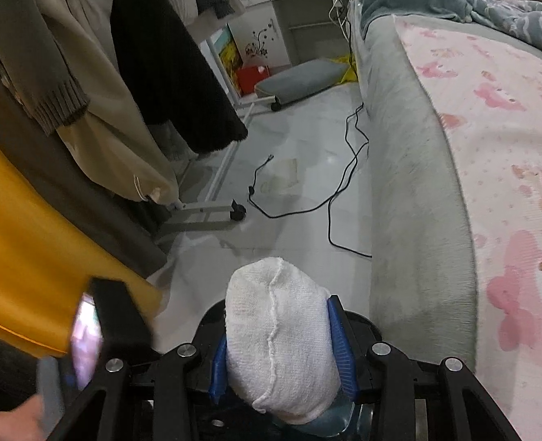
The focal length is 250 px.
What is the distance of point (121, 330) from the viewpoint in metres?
0.098

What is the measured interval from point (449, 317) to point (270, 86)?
124.8cm

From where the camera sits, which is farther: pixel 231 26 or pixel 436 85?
pixel 231 26

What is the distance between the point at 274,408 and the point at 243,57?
5.419 feet

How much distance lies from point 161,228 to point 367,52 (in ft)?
2.979

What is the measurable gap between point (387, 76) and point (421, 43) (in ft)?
0.299

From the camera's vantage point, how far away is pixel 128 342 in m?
0.094

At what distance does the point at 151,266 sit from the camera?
69.8cm

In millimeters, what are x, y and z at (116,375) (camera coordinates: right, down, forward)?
(-50, 48, 57)

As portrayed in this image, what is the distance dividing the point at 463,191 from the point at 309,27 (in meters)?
1.700

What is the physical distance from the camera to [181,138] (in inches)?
26.18

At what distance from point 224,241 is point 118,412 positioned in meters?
0.686

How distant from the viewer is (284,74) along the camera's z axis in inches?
45.13

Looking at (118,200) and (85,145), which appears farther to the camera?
(118,200)

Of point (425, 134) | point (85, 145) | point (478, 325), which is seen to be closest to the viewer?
point (478, 325)

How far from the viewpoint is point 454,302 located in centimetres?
10.0

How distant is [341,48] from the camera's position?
132.9 cm

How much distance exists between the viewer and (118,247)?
23.04 inches

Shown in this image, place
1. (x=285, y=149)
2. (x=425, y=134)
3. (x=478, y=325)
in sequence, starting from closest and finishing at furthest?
(x=478, y=325), (x=425, y=134), (x=285, y=149)

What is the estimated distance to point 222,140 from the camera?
0.490 meters

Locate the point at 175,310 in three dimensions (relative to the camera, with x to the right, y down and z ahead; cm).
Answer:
(-27.0, 24.7, 63.2)

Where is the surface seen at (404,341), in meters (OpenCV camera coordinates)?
(0.086, 0.077, 0.132)
